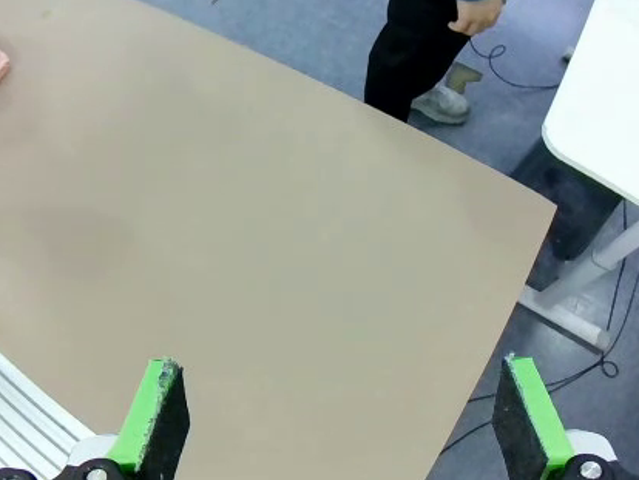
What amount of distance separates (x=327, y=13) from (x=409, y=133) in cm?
139.0

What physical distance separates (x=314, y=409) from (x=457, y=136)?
1.360m

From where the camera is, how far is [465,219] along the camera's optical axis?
753mm

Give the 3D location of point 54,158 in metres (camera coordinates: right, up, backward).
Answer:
(-0.411, 0.125, -0.792)

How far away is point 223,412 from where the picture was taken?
666mm

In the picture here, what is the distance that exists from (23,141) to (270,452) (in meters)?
0.612

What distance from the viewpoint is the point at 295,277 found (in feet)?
2.383

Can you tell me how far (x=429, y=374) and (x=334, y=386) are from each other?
12.2 cm

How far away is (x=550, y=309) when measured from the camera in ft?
5.230

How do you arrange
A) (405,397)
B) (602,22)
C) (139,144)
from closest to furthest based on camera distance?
(405,397) < (139,144) < (602,22)

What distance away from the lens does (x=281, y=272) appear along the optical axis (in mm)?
728

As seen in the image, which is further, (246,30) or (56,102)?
(246,30)

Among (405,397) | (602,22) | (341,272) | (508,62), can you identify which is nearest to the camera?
(405,397)

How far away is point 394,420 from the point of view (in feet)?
2.174

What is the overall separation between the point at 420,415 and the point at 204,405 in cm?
27.0

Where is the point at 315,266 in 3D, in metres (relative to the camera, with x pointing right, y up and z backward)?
(-0.005, -0.034, -0.732)

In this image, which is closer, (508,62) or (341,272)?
(341,272)

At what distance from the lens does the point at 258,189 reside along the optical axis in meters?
0.769

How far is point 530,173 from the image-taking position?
1.591 metres

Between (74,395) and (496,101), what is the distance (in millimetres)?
1679

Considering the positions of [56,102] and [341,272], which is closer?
[341,272]

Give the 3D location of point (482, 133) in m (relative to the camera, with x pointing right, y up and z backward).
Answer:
(0.555, 0.361, -1.820)

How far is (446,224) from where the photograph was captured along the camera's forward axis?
75.1 cm
